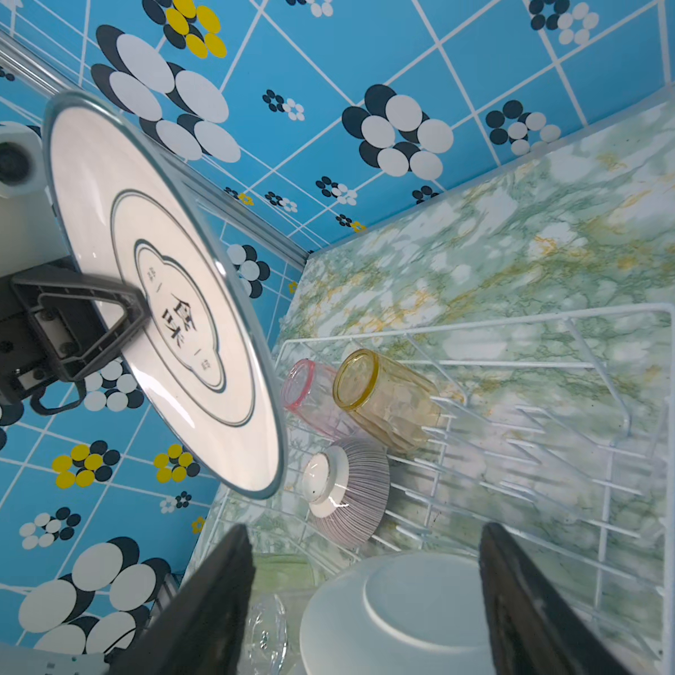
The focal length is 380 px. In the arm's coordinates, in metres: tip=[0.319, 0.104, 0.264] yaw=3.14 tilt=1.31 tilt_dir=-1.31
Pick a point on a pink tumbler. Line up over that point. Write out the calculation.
Pink tumbler: pixel (309, 383)
Where the gripper would land: (650, 625)
Gap right in the picture ~ -0.231 m
Gap up in the picture ~ 0.232 m
Picture right, in the arm's axes = (cos(yaw), sin(yaw)) = (cos(3.14), sin(3.14)) = (-1.000, 0.002)
Picture up, in the arm's axes = (-sin(yaw), cos(yaw)) = (-0.002, -1.000)
Move = gap right * picture right + gap up * picture up = -0.231 * (-1.000, 0.002) + 0.232 * (-0.002, -1.000) = (0.231, -0.232) m
Target = tip + move = (0.319, 0.104) + (0.231, -0.232) = (0.550, -0.128) m
Length of the move = sqrt(0.231**2 + (-0.232)**2) = 0.327 m
Lined up before moving (within 0.02 m)? 0.327 >= 0.02, so no
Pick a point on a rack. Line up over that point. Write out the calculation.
Rack: pixel (549, 455)
Where the gripper would land: (650, 625)
Gap right in the picture ~ -0.025 m
Gap up in the picture ~ 0.113 m
Picture right, in the arm's axes = (cos(yaw), sin(yaw)) = (cos(3.14), sin(3.14)) = (-1.000, 0.002)
Picture up, in the arm's axes = (-sin(yaw), cos(yaw)) = (-0.002, -1.000)
Move = gap right * picture right + gap up * picture up = -0.025 * (-1.000, 0.002) + 0.113 * (-0.002, -1.000) = (0.025, -0.113) m
Target = tip + move = (0.319, 0.104) + (0.025, -0.113) = (0.344, -0.009) m
Length of the move = sqrt(0.025**2 + (-0.113)**2) = 0.116 m
Lined up before moving (within 0.02 m)? 0.116 >= 0.02, so no
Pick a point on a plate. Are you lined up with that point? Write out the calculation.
Plate: pixel (140, 237)
Where the gripper would land: (650, 625)
Gap right in the picture ~ -0.074 m
Gap up in the picture ~ 0.124 m
Picture right, in the arm's axes = (cos(yaw), sin(yaw)) = (cos(3.14), sin(3.14)) = (-1.000, 0.002)
Picture up, in the arm's axes = (-sin(yaw), cos(yaw)) = (-0.002, -1.000)
Move = gap right * picture right + gap up * picture up = -0.074 * (-1.000, 0.002) + 0.124 * (-0.002, -1.000) = (0.074, -0.124) m
Target = tip + move = (0.319, 0.104) + (0.074, -0.124) = (0.393, -0.020) m
Length of the move = sqrt(0.074**2 + (-0.124)**2) = 0.144 m
Lined up (within 0.02 m)? 0.144 >= 0.02, so no
